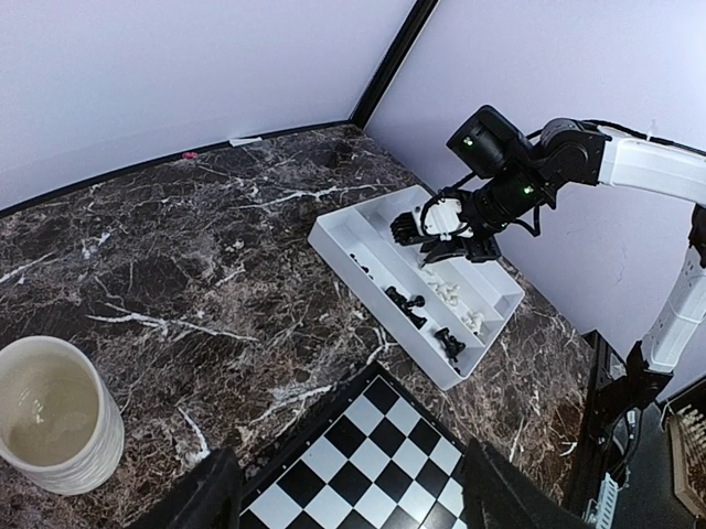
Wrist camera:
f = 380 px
1. Which of the spot at (146, 69) or the spot at (635, 201) is the shorter distance from the camera? Use a full sentence.
In the depth comparison of the spot at (146, 69) and the spot at (635, 201), the closer one is the spot at (146, 69).
2. I'm trying to tell which is farther from the camera, the spot at (43, 148) or the spot at (565, 396). Use a full sentence.
When the spot at (43, 148) and the spot at (565, 396) are compared by camera distance, the farther is the spot at (565, 396).
3. distance camera the spot at (86, 319)
Use a full sentence.
Measured from the camera, the spot at (86, 319) is 294 millimetres away.
4. Distance, the spot at (146, 69) to the spot at (515, 460)? Use a full sentence.
The vector from the spot at (146, 69) to the spot at (515, 460) has a length of 657 millimetres.
5. What depth does the camera see the spot at (515, 460) at? Tell me briefly.
The scene depth at the spot at (515, 460) is 396 millimetres.
